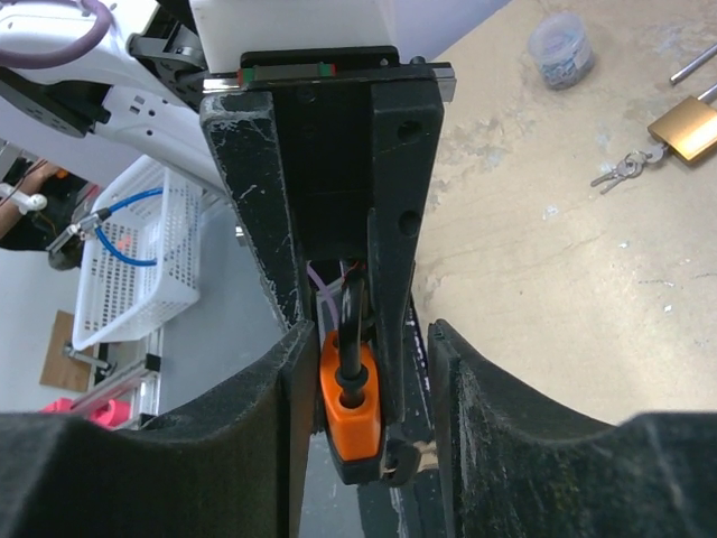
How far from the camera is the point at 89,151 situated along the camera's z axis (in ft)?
3.175

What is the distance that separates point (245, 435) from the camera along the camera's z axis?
0.223 feet

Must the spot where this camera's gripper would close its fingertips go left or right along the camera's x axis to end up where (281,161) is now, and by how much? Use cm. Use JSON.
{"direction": "left", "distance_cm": 3.0}

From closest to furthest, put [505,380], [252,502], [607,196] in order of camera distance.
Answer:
[252,502], [505,380], [607,196]

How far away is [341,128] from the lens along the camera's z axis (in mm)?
158

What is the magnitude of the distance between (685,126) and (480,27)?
34.9 cm

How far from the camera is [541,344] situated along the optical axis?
0.453m

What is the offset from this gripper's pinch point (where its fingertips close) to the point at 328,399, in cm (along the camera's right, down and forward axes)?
(-1.4, 2.7, 1.7)

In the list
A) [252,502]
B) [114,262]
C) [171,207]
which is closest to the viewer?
[252,502]

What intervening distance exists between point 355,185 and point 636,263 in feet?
1.150

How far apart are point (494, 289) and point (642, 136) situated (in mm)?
208

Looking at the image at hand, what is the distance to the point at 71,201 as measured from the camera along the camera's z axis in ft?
5.259

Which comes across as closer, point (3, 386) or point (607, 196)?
point (607, 196)

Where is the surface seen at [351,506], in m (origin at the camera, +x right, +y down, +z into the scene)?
(-0.007, 0.252, 0.513)

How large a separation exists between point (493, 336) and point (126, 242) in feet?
2.737

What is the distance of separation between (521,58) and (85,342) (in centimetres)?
80.6

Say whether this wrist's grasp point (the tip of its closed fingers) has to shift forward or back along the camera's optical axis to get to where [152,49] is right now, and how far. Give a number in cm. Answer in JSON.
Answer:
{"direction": "forward", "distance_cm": 11.1}

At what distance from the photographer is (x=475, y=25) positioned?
0.708 m

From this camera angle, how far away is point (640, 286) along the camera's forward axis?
0.414 metres

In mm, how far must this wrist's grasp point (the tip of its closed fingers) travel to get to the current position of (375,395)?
32

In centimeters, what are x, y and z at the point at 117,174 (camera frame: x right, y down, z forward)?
(-50.0, -19.6, 102.8)

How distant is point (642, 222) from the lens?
434mm

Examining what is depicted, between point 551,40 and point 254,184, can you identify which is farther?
point 551,40

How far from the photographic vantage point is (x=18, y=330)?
2.445 m

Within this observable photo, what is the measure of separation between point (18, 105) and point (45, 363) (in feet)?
8.103

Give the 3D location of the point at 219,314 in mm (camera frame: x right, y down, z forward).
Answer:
(-229, 75, 810)

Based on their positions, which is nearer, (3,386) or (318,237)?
(318,237)
